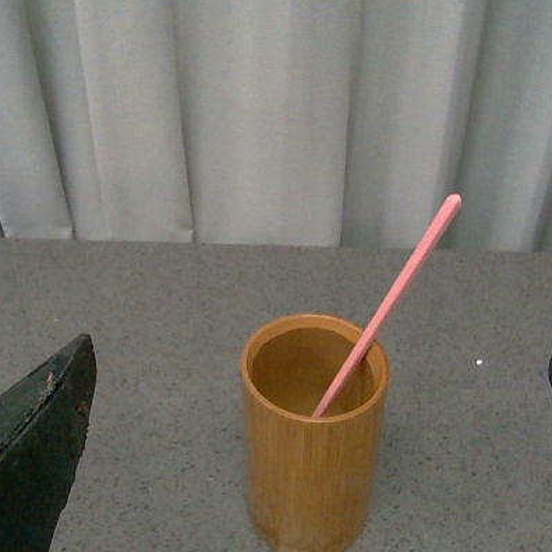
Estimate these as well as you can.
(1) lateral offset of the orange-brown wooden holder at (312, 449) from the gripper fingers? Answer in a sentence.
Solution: Measured left/right from the fingertips, the orange-brown wooden holder at (312, 449) sits 1.5 centimeters right.
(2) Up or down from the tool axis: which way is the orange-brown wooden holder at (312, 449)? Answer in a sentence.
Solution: In the tool frame, the vertical direction toward the orange-brown wooden holder at (312, 449) is down.
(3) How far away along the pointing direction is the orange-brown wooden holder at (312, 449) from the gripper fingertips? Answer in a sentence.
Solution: The remaining forward travel before the fingers are even with the orange-brown wooden holder at (312, 449) is 11.2 centimeters.
